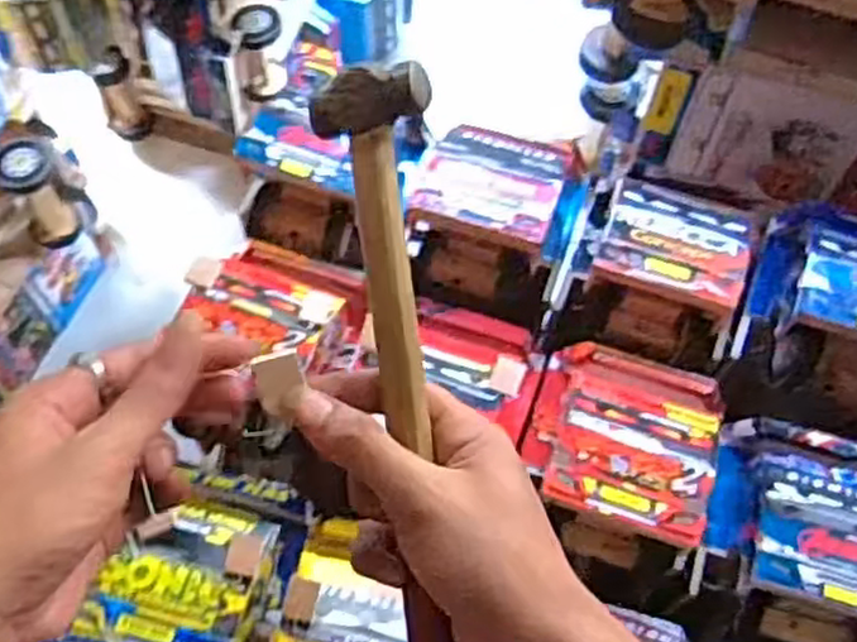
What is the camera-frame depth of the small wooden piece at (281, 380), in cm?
35.3
